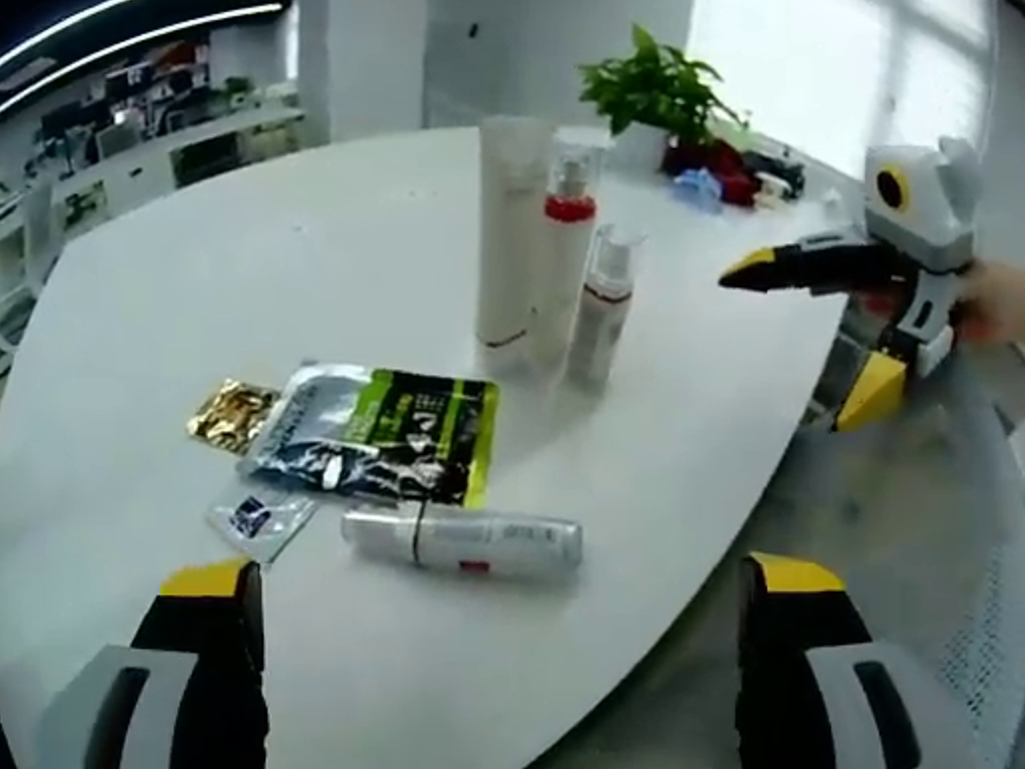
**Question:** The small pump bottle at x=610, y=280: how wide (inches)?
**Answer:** My estimate is 1.3 inches.

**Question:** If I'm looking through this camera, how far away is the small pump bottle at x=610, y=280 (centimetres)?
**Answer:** Maybe 25.8 centimetres.

